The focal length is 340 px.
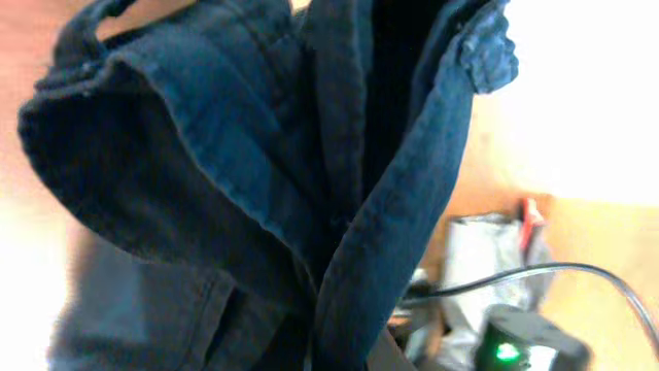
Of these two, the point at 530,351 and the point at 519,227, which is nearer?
the point at 530,351

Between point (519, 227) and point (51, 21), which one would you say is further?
point (519, 227)

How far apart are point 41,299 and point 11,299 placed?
1.4 cm

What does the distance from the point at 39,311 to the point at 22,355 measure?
27 millimetres

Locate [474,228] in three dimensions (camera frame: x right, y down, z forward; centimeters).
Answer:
(26.1, 7.8, 61.3)

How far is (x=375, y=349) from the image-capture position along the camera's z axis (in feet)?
0.204

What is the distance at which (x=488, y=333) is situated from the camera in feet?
0.762

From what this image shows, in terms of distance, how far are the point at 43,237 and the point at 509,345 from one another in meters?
0.307

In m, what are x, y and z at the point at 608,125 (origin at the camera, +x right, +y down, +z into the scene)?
(0.478, -0.105, 0.572)

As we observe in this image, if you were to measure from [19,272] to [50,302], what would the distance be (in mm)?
28

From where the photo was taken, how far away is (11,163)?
19.5 cm

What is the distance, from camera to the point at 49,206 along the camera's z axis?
0.683 feet

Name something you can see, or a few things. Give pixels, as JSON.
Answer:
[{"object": "cloth", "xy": [308, 155]}]

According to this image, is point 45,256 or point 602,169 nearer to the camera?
point 45,256

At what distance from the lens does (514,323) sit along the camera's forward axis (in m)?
0.240

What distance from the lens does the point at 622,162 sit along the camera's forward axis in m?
0.659

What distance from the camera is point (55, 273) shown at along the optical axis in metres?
0.215

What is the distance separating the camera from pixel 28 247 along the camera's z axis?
204 millimetres
